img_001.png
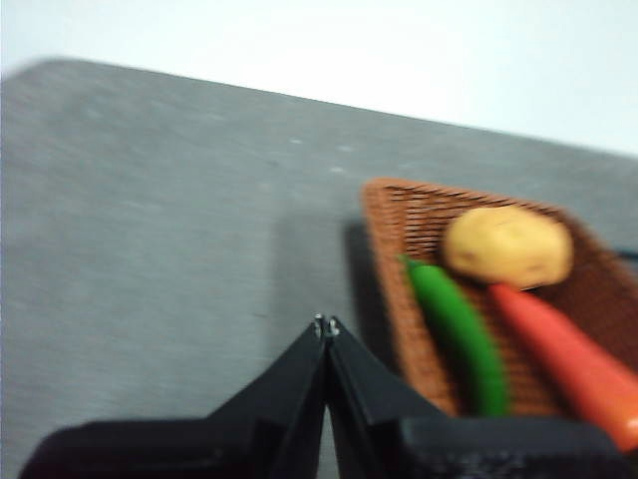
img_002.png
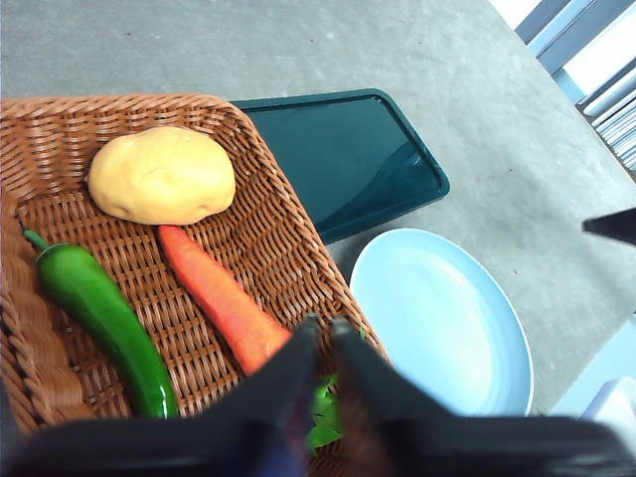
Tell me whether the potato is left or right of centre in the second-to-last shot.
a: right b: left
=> a
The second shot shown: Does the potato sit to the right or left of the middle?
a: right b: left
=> b
